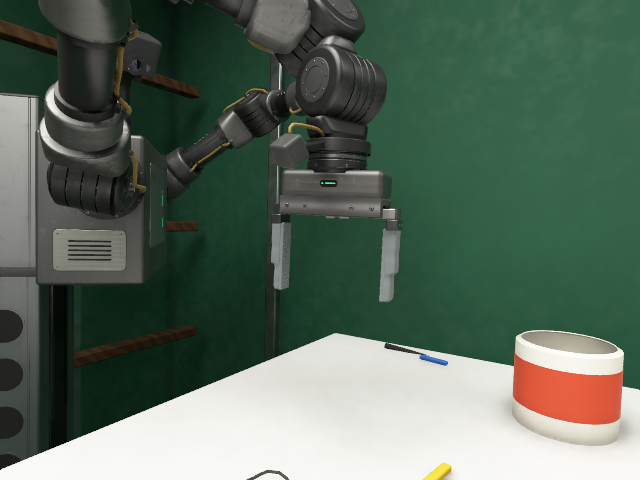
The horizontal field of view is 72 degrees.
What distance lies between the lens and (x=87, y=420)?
1.58 m

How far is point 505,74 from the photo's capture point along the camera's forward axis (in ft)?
3.75

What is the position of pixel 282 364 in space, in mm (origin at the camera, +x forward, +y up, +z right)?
(787, -222, -67)

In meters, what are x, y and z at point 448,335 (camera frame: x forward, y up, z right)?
(1.239, -0.268, 0.360)

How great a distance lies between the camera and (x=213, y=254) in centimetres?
171.8

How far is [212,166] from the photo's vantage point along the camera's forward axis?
170.9cm

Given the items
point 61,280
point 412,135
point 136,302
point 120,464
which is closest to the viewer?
point 120,464

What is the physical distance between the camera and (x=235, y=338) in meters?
1.67

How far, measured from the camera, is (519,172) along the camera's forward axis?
3.710 ft

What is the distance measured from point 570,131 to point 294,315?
979 millimetres

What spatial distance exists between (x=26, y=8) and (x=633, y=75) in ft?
5.50

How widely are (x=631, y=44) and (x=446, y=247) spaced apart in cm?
62.8

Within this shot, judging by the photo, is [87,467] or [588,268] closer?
[87,467]

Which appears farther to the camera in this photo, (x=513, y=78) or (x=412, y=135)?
(x=412, y=135)

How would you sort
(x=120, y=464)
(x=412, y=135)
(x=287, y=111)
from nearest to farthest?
(x=120, y=464), (x=287, y=111), (x=412, y=135)

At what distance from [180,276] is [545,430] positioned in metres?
1.54

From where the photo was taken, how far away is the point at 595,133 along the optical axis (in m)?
1.04

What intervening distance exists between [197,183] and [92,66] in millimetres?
1276

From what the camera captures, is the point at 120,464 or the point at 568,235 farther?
the point at 568,235

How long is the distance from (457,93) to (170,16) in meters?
1.25

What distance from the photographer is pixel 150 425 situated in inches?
21.52

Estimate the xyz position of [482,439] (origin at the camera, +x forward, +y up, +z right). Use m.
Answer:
(0.535, -0.242, 0.197)

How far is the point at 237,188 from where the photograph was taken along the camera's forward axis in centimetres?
164.3
